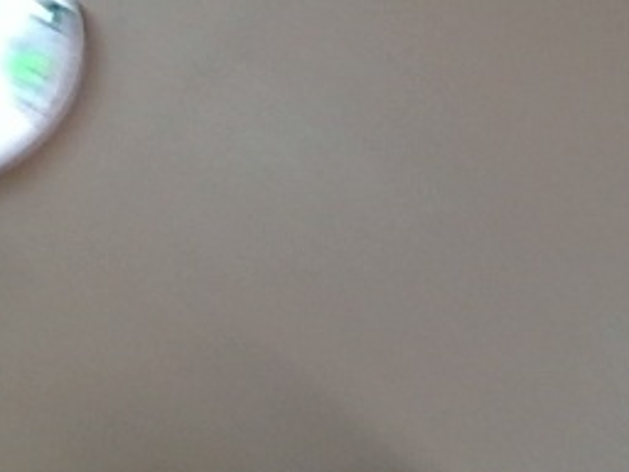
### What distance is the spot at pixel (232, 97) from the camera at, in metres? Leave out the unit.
0.631

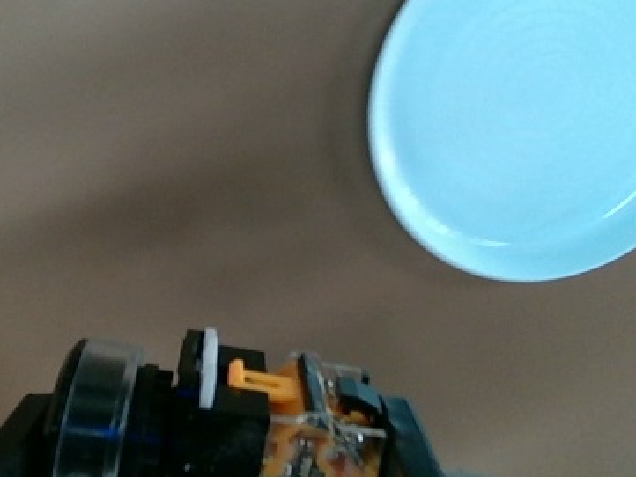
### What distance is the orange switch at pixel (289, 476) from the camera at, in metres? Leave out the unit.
0.140

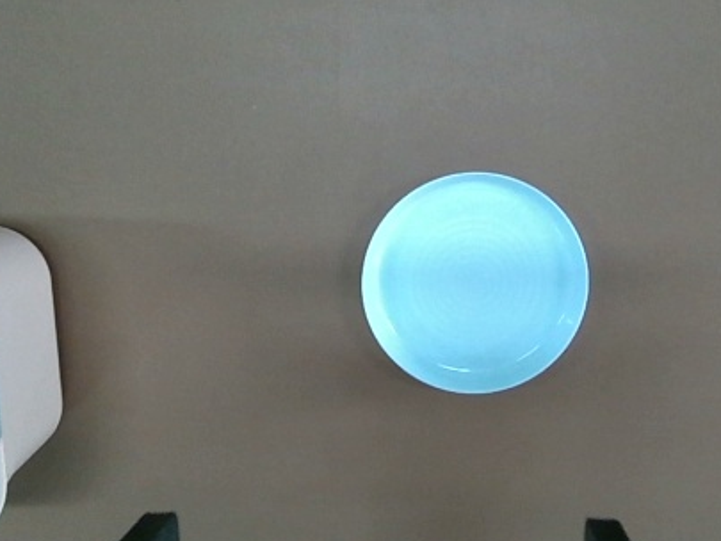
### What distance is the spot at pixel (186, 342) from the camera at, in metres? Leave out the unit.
0.608

